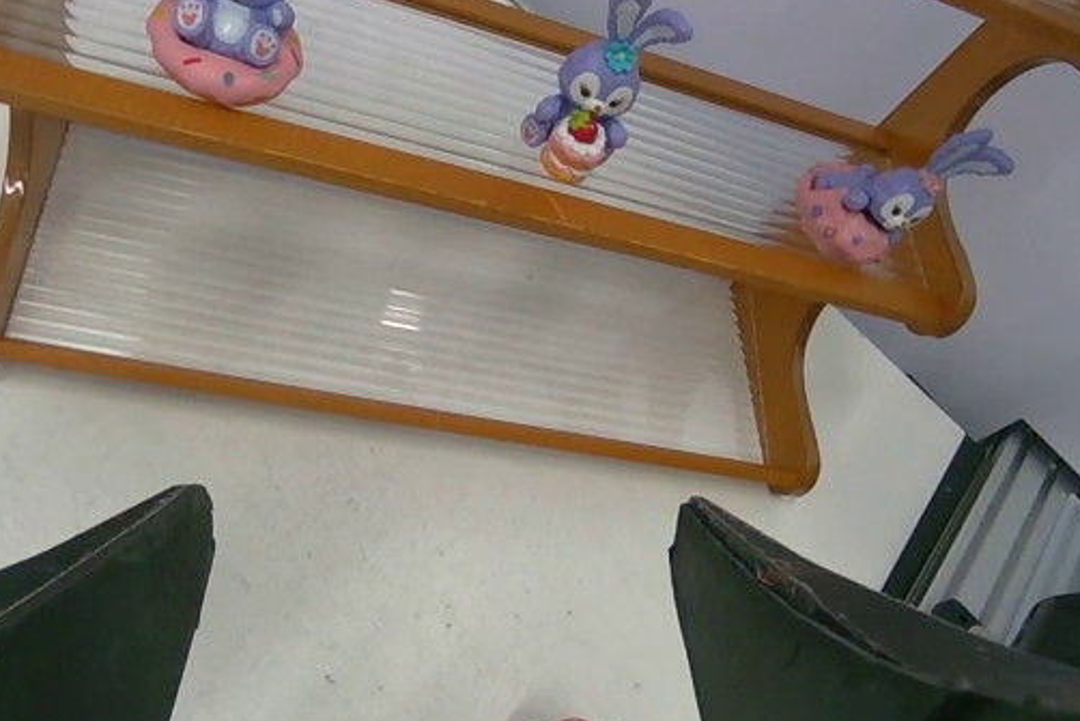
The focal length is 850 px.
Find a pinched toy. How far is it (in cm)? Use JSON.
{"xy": [579, 130], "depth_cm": 38.1}
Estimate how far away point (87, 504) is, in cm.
40.9
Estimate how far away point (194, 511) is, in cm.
14.1
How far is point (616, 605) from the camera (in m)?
0.485
